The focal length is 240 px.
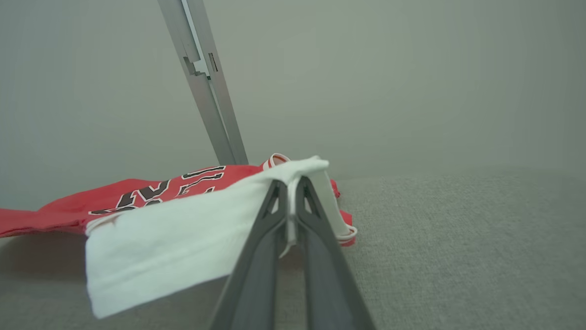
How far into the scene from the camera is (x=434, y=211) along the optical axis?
24.3 centimetres

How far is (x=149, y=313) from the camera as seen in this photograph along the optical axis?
0.180 meters

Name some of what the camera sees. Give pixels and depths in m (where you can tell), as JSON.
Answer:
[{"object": "garment", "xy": [164, 247]}, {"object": "metal post", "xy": [200, 69], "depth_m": 0.481}]

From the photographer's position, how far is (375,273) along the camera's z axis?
19.2 cm

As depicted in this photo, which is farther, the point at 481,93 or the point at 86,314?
the point at 481,93

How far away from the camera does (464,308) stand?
164 millimetres

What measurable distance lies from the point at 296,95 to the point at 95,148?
0.517 m

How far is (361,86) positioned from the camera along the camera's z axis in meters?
0.487

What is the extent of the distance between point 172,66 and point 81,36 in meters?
0.186

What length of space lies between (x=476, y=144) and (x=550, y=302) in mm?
462

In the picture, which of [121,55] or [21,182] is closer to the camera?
[121,55]

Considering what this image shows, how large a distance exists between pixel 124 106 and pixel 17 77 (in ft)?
0.822

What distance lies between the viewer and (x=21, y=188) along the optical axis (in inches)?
26.53

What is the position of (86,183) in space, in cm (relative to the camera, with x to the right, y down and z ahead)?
(-57.7, 5.2, 64.8)

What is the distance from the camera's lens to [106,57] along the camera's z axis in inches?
18.47

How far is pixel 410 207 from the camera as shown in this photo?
0.824 ft

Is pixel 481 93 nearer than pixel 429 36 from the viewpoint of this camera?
No

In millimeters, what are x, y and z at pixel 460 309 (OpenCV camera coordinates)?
(111, 96, 163)
